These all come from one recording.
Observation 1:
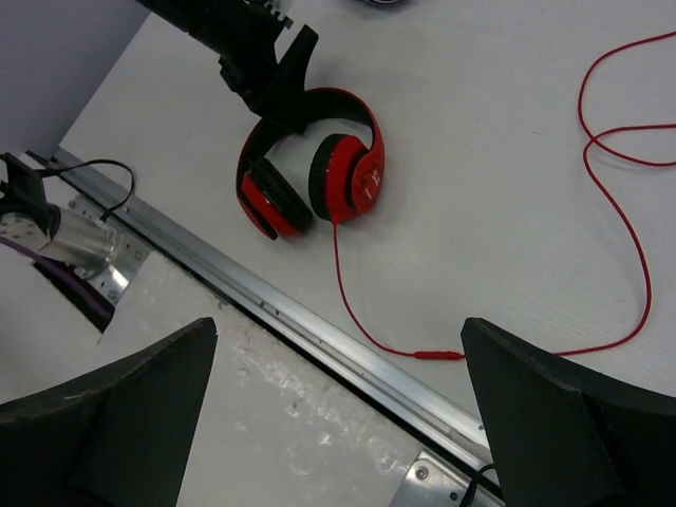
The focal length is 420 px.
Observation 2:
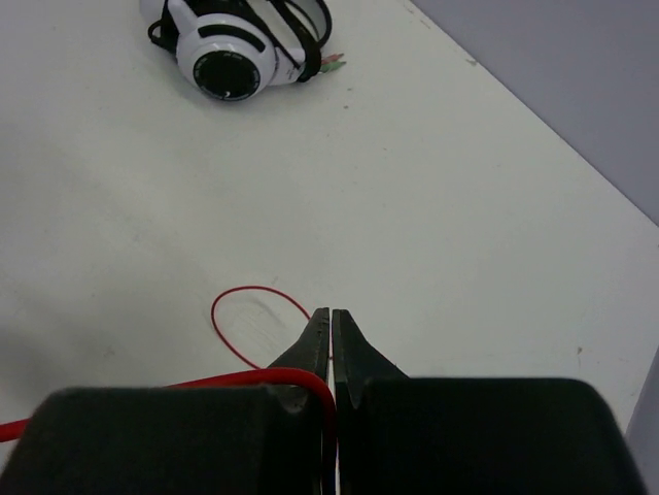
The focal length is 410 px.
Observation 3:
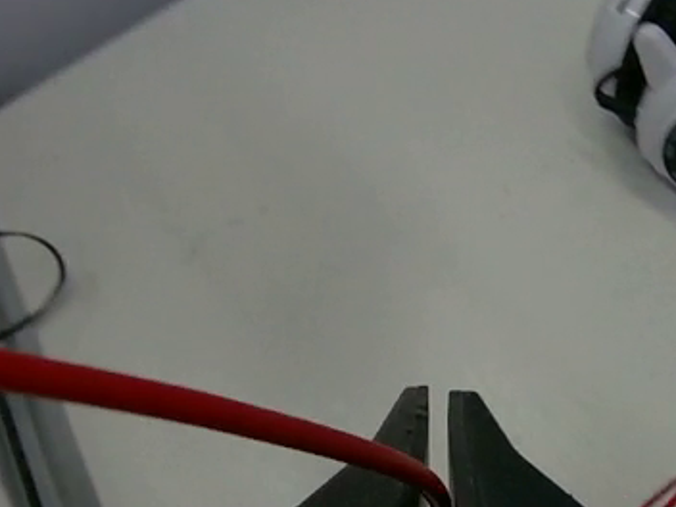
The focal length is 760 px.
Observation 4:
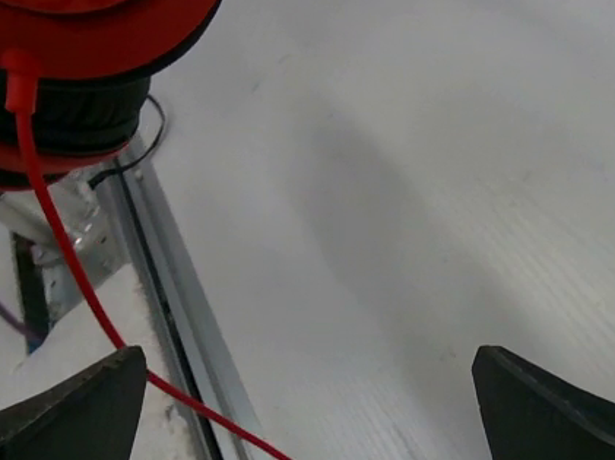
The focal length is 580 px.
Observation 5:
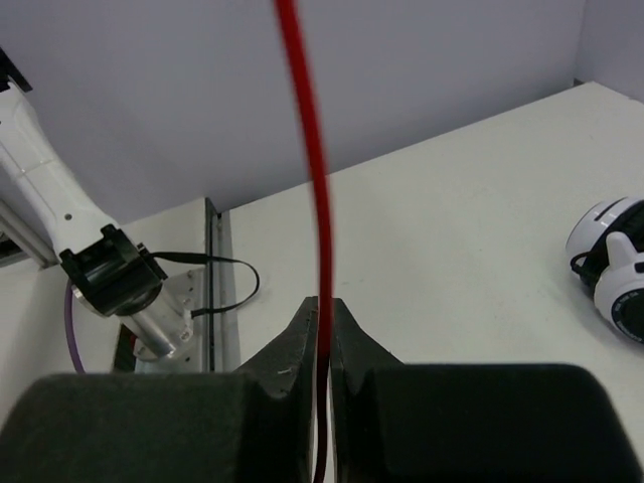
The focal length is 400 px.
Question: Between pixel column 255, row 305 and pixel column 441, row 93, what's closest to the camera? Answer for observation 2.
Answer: pixel column 255, row 305

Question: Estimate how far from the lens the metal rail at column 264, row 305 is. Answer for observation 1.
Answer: 0.463 meters

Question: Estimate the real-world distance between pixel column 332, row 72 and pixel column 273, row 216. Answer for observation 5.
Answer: 0.253 meters

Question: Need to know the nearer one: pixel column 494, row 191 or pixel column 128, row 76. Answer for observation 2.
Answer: pixel column 128, row 76

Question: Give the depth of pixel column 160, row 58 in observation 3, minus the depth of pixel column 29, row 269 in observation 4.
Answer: 0.125 meters

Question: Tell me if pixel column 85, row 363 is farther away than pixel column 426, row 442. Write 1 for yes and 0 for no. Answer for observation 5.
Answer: 1

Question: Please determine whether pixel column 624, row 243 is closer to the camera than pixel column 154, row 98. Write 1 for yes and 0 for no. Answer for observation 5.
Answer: 1

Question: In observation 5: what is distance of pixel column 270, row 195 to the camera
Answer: 0.757 meters

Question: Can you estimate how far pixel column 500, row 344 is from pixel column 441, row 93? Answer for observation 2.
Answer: 0.334 meters

